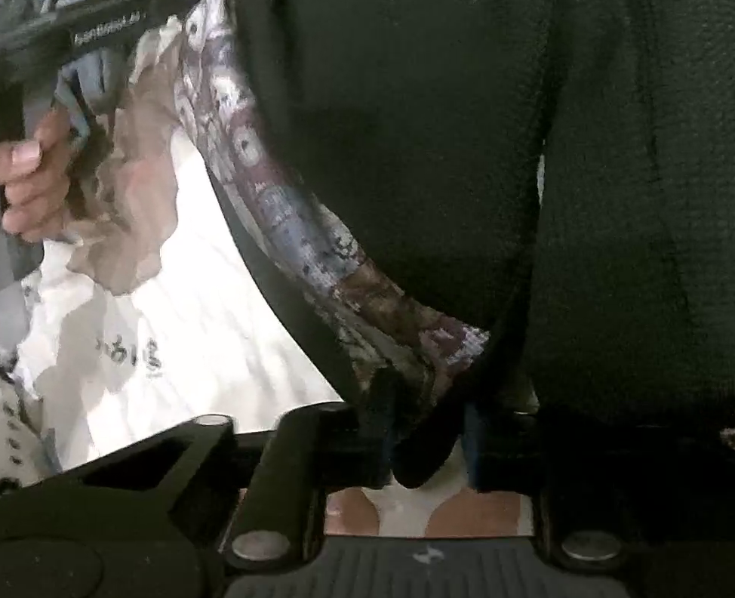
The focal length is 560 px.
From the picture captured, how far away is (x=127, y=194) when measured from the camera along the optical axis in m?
0.314

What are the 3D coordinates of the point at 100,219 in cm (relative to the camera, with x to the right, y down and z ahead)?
(-17.7, -4.8, 33.6)

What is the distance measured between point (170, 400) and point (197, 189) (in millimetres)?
109

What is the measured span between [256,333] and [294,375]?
0.031m

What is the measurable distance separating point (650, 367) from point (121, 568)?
0.096 meters

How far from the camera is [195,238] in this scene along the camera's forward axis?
0.275m

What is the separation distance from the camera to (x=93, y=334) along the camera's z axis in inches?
13.12

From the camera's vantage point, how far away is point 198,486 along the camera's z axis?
75 millimetres

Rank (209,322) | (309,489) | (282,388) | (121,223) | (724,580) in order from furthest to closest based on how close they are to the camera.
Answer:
1. (121,223)
2. (209,322)
3. (282,388)
4. (309,489)
5. (724,580)

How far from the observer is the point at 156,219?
293 mm

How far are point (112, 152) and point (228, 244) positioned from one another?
0.138 meters

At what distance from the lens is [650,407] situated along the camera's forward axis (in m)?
0.098

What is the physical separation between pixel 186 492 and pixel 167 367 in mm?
220

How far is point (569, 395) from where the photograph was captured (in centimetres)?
10.9

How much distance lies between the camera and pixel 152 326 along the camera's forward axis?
0.949 ft

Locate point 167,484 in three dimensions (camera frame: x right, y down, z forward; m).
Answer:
(-0.028, 0.026, 0.072)

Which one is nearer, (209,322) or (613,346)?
(613,346)

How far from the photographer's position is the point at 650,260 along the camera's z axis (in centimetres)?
9.9

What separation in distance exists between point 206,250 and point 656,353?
0.222 m

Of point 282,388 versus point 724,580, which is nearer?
point 724,580

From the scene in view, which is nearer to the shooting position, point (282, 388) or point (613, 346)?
point (613, 346)

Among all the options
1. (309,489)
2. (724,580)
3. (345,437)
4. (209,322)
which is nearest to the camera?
(724,580)

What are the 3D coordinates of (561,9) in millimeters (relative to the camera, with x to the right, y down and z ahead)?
(45, -68, 114)
